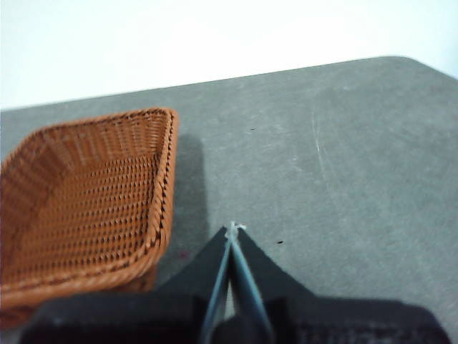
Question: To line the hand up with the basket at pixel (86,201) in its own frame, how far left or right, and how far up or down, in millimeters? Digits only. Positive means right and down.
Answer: (-166, 93)

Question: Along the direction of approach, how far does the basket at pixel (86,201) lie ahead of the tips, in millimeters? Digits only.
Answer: 214

